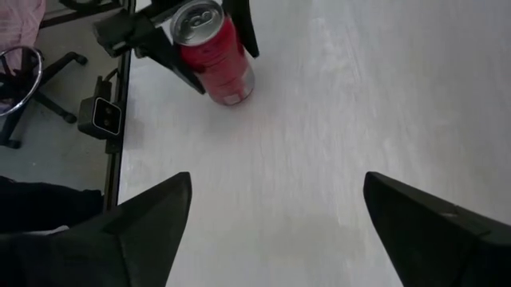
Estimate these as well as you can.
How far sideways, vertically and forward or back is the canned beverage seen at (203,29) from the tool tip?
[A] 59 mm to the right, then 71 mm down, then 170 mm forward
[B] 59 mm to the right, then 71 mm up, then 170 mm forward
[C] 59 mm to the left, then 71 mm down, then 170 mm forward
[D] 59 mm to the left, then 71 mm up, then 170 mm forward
[D] 59 mm to the left, then 71 mm up, then 170 mm forward
